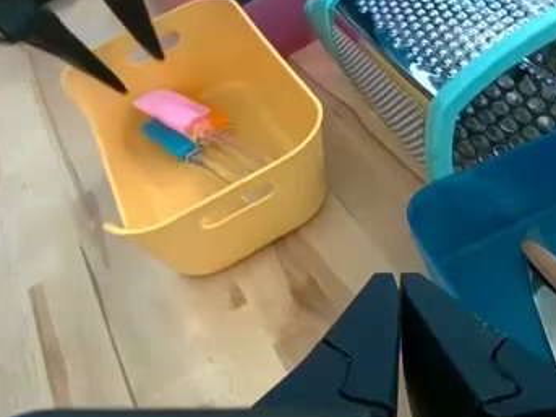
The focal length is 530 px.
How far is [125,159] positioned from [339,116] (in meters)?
0.170

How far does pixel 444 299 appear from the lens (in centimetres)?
8.8

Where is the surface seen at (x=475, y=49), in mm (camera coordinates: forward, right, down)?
(260, 102, -82)

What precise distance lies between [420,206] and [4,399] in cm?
28.7

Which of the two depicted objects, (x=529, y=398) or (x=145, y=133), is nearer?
(x=529, y=398)

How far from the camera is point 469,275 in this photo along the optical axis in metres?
0.307

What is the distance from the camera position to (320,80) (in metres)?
0.457

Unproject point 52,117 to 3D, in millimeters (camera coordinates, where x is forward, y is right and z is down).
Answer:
(534, -208, -85)

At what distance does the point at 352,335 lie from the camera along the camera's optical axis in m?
0.076

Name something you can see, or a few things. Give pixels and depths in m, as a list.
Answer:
- pink handle (164, 106): 0.435 m

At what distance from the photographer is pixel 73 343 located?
0.368 meters

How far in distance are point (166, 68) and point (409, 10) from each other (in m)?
0.213

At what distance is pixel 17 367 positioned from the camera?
37.1cm

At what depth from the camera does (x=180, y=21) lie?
428 mm

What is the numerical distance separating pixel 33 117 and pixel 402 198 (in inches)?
14.80

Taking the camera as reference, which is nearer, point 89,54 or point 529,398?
point 529,398

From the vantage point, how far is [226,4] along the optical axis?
0.416 m

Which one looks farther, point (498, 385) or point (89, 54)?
point (89, 54)
